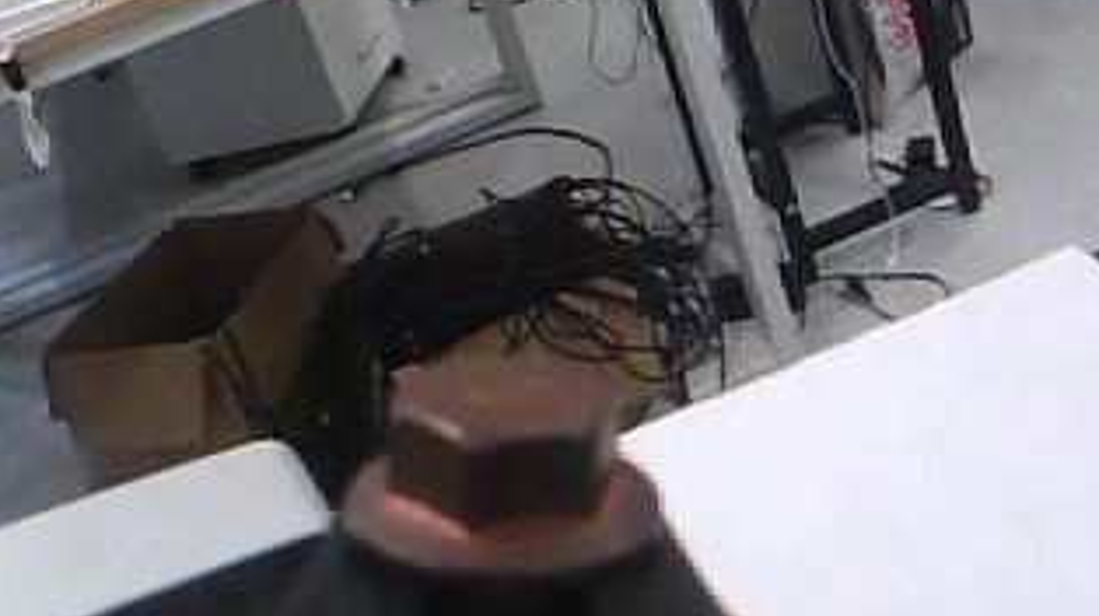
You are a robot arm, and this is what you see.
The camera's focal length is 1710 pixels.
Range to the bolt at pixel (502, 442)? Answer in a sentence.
From the lens, the bolt at pixel (502, 442) is about 10.0 cm away.
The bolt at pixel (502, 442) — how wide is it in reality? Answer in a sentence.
The bolt at pixel (502, 442) is roughly 1.4 cm across.
